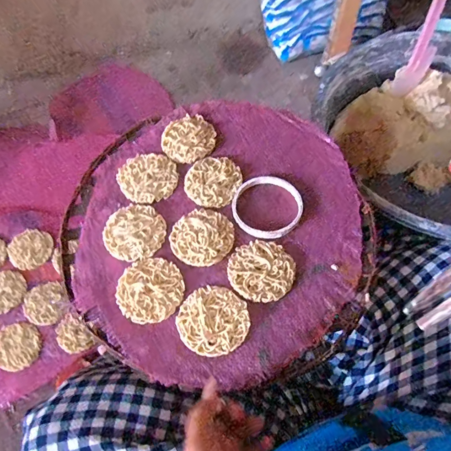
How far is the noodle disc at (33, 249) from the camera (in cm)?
66.3
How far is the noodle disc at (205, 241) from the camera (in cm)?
43.9
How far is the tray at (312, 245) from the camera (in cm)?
45.0
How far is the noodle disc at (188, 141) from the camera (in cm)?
50.9
